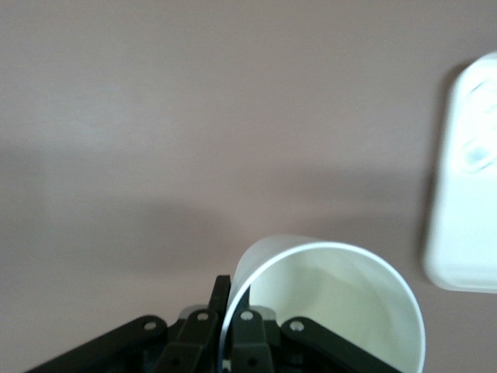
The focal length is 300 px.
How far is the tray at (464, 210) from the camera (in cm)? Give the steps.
Physical span: about 21.4 cm
Edge pixels: (459, 74), (459, 291)
Span in pixels = 291 - 74 = 217 px
Depth = focal length * physical span / span in pixels = 300 * 21.4 / 217 = 29.6 cm
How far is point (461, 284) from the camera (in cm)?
30.2
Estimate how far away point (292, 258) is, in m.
0.201
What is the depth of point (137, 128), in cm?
28.1
